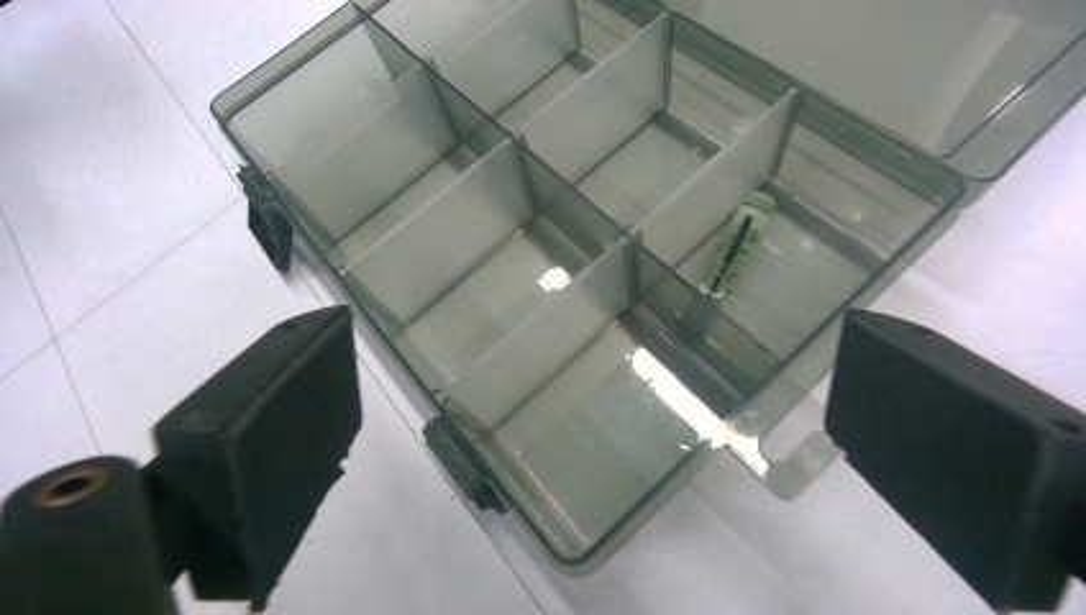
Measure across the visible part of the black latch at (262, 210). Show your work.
True size ≈ 3.8 cm
Opposite edges: (243, 167), (289, 270)
Apparent size = √((289 - 243)² + (270 - 167)²) = 113 px
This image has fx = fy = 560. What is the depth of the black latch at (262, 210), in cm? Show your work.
Distance from the camera = focal length · true size / apparent size = 560 · 3.8 / 113 = 18.8 cm
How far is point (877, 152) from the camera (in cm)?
14.6
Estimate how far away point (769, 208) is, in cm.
17.7
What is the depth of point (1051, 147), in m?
0.17
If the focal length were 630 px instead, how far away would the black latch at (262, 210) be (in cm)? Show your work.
Distance from the camera = focal length · true size / apparent size = 630 · 3.8 / 113 = 21.2 cm
